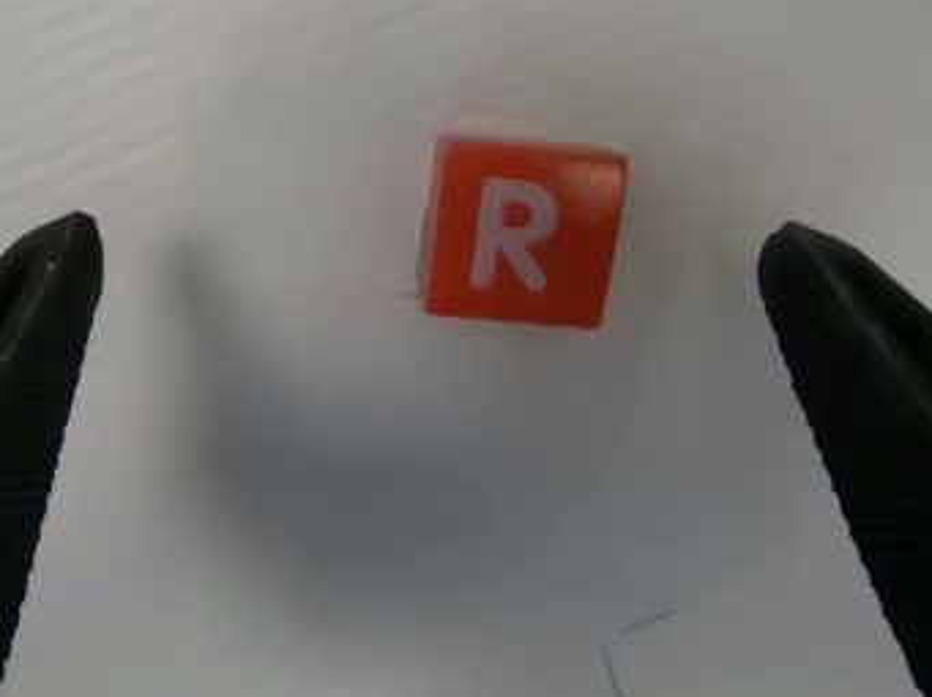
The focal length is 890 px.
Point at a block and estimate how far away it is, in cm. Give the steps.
Pixel: (526, 198)
Edge pixels: (431, 222), (616, 240)
Apparent size = sqrt((616 - 431)^2 + (240 - 222)^2) = 186 px
Actual size ≈ 3.0 cm
Distance = focal length * actual size / apparent size = 890 * 3.0 / 186 = 14.4 cm
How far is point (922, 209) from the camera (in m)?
0.16
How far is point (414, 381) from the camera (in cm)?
16.4
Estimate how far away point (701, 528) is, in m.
0.17
